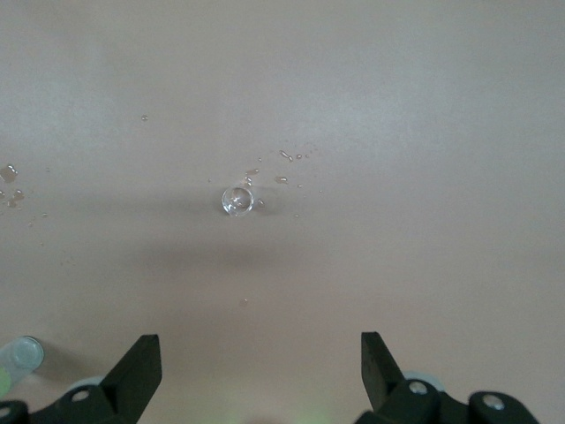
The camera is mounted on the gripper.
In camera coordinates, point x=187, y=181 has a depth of 0.615 metres.
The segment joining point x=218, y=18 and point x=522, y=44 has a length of 0.506 metres.
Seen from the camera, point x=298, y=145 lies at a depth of 0.599 metres.
